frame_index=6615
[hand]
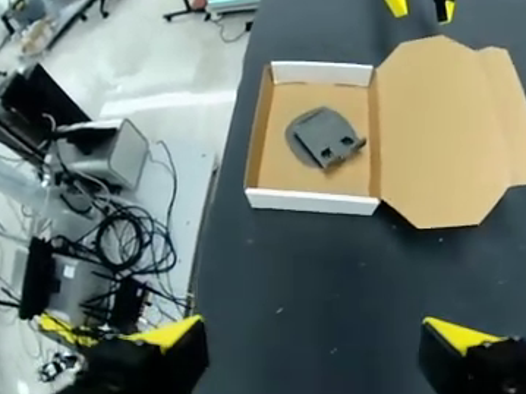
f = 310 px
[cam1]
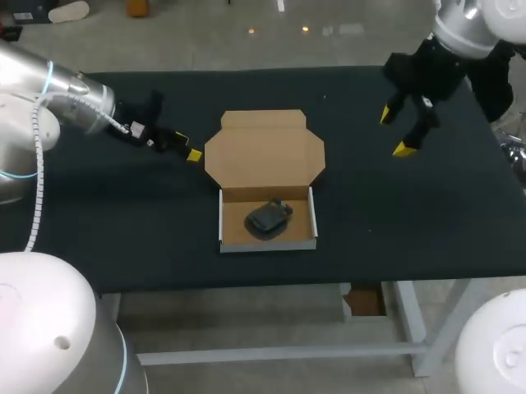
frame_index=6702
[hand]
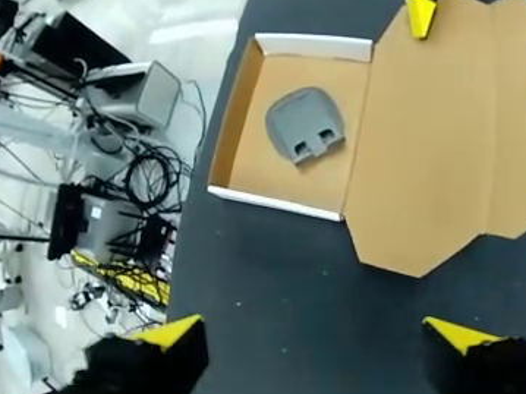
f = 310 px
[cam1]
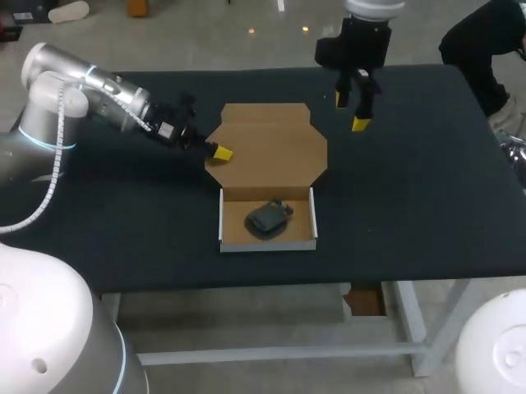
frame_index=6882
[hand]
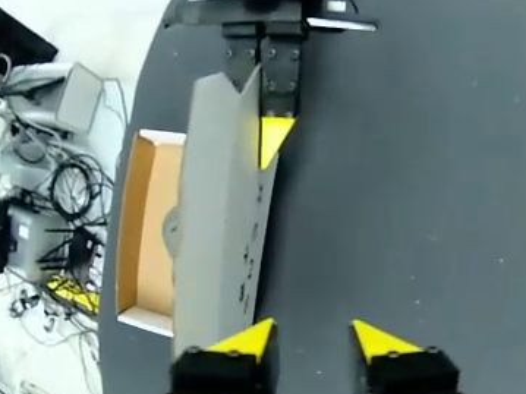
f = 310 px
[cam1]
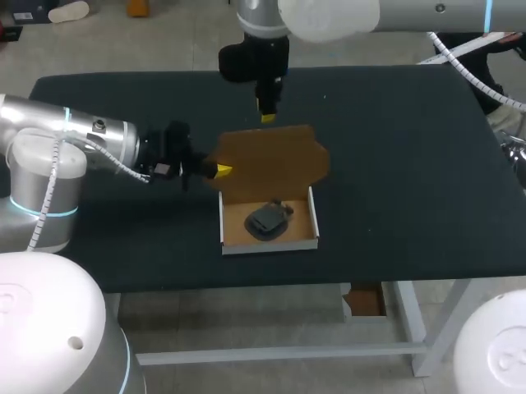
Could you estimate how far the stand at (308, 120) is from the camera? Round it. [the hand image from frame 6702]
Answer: 32cm
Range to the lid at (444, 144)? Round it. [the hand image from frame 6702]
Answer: 18cm
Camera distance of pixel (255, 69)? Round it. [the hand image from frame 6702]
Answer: 36cm
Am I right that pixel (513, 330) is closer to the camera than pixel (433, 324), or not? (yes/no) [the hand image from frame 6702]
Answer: No
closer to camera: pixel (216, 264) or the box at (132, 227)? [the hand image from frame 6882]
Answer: Pixel (216, 264)
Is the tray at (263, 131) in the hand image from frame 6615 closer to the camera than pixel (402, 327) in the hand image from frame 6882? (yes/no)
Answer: No
